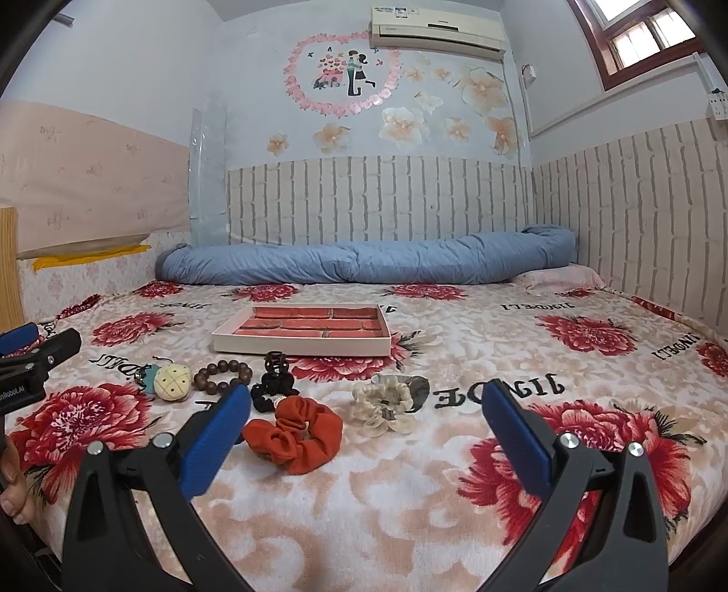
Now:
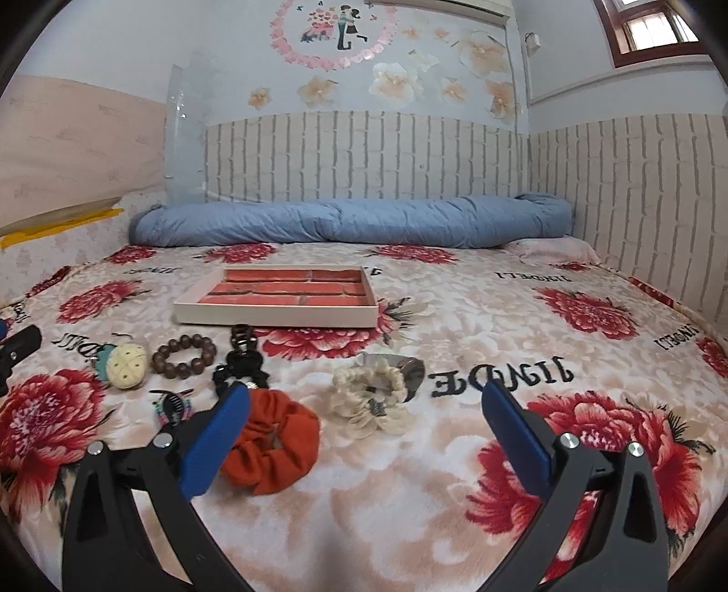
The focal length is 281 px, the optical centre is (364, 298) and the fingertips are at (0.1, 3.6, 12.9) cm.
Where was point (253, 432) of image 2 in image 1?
[289, 427]
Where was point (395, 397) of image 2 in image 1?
[402, 405]
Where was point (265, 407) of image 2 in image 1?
[300, 409]
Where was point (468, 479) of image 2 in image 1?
[461, 466]
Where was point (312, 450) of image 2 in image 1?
[336, 439]
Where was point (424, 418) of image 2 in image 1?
[427, 423]
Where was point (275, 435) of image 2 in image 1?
[307, 431]
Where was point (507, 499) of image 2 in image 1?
[493, 481]
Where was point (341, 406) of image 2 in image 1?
[359, 413]
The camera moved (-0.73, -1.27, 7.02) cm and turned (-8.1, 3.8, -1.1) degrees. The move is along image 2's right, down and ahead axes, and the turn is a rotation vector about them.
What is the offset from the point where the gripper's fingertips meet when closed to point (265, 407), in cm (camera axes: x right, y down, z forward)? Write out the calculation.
Match in image 1: (300, 409)
Lens distortion: large, but it mostly cancels out here
With the camera's turn undone = (300, 409) rotated by (8.1, -3.8, 1.1) degrees = (282, 365)
Shift in y = 365 - 407 = -42 px
Pixels from centre = 365 - 298 = 67 px
Depth = (focal length * move down - pixels from centre * move ahead) / shift = (281 * (-1.27) - 67 * 7.02) / (-42) = (-356.87 - 470.34) / (-42) = -827.21 / (-42) = 19.7 cm
Right of the camera: about -7.7 cm
Down from the camera: about 8.4 cm
Offset = (right, down, depth) - fingertips = (-7.7, 8.4, 19.7) - (0.1, 3.6, 12.9) = (-7.8, 4.8, 6.8) cm
Is that point where the fingertips would close? no
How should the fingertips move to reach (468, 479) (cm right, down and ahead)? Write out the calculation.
Match in image 1: (461, 466)
Lens distortion: too large to triangulate
Depth by eye: about 16.8 cm
Right of the camera: about 7.8 cm
Down from the camera: about 13.6 cm
Offset = (right, down, depth) - fingertips = (7.8, 13.6, 16.8) - (0.1, 3.6, 12.9) = (7.7, 10.0, 3.9) cm
Is that point where the fingertips would close? no
